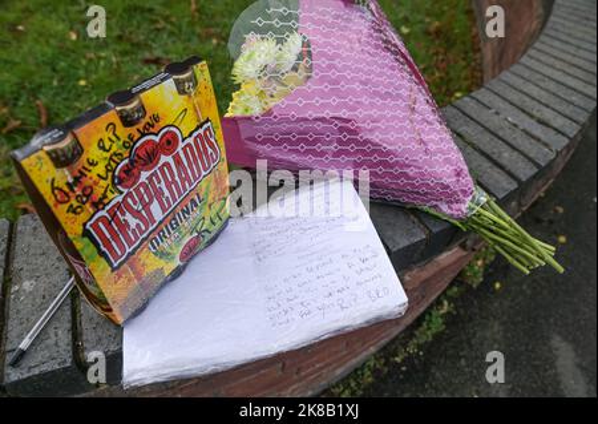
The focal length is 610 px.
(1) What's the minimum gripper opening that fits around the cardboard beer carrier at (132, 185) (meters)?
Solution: I'd put it at 0.173 meters.
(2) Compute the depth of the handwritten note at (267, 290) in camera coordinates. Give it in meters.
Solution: Roughly 0.621 meters from the viewpoint.
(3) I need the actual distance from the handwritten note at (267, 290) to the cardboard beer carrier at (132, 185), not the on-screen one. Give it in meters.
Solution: About 0.186 meters, straight-line.
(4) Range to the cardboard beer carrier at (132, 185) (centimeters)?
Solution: Roughly 50.7 centimeters from the viewpoint.
